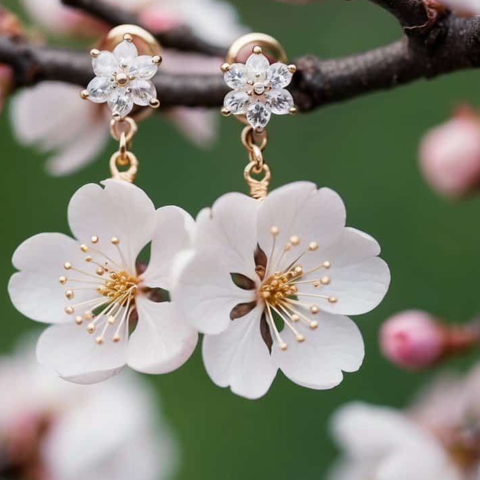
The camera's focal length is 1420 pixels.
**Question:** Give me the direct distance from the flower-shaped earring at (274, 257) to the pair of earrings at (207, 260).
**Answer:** 0.5 inches

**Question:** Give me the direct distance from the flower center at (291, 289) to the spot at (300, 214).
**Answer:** 0.4 inches

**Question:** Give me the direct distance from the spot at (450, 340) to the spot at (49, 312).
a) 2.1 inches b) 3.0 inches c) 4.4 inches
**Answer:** b

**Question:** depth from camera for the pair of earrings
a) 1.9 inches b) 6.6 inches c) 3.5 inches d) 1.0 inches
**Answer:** b

